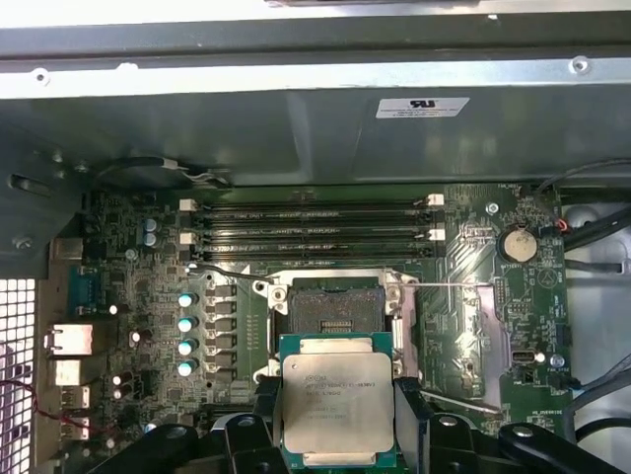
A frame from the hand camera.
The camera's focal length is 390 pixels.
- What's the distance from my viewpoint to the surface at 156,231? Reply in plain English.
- Somewhere near 24.7 centimeters.
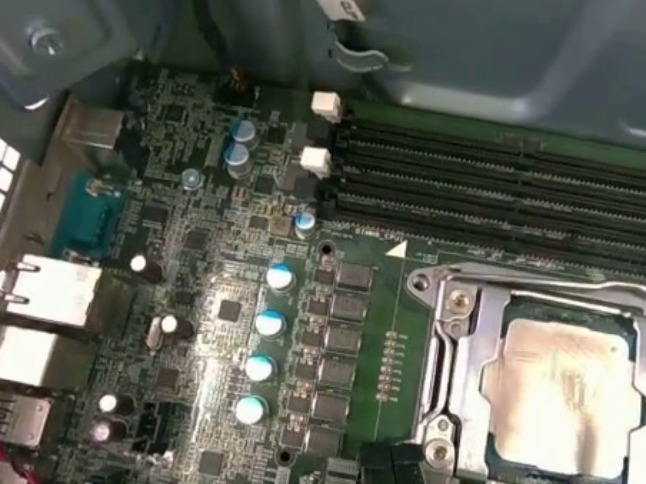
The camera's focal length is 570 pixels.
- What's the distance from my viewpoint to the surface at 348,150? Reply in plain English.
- Somewhere near 19.2 centimeters.
